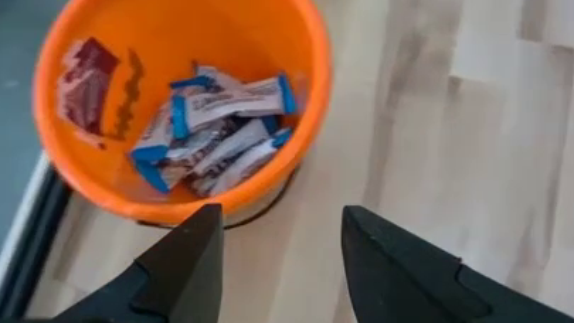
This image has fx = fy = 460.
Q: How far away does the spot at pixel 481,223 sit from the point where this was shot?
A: Approx. 35.1 cm
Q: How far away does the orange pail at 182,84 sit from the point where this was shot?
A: Approx. 36.1 cm
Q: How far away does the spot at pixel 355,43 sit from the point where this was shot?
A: Approx. 39.1 cm
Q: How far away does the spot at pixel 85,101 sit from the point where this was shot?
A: Approx. 28.3 cm
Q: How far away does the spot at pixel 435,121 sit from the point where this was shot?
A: Approx. 37.1 cm
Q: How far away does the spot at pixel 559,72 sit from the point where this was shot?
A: Approx. 37.5 cm
